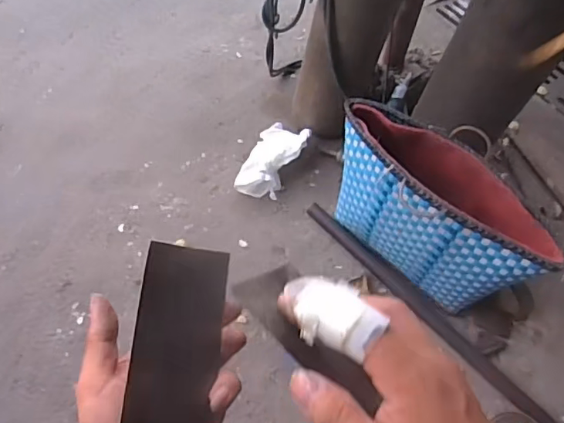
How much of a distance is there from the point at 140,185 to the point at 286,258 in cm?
53.3

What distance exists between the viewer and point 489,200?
4.264 feet

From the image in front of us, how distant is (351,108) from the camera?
1386mm

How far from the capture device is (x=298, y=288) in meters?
0.277

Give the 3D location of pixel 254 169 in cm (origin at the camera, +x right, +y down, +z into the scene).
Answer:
(-8.4, -13.0, 161.0)

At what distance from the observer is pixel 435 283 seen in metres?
1.401

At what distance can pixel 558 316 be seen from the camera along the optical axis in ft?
4.953

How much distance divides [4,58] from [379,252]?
1575 millimetres

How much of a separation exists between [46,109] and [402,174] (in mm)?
1266

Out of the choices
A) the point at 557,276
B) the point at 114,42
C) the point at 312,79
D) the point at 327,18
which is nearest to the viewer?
the point at 327,18

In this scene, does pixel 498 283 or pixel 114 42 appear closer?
pixel 498 283

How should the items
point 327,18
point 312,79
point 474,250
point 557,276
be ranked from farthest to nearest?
point 312,79
point 557,276
point 327,18
point 474,250

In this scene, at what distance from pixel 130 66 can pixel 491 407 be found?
1.629 meters

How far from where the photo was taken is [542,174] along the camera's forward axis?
1771mm

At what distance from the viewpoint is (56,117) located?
70.06 inches

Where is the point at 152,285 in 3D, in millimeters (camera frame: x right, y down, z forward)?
(-84, 48, 336)

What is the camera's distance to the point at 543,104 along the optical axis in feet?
6.438

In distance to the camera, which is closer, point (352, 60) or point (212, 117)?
point (352, 60)

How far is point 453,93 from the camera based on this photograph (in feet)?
4.625

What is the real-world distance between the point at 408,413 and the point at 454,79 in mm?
1284

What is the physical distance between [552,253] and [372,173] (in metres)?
0.443

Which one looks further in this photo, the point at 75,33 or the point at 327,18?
the point at 75,33

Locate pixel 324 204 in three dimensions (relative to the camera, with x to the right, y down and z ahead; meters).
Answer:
(0.129, -0.021, 1.616)
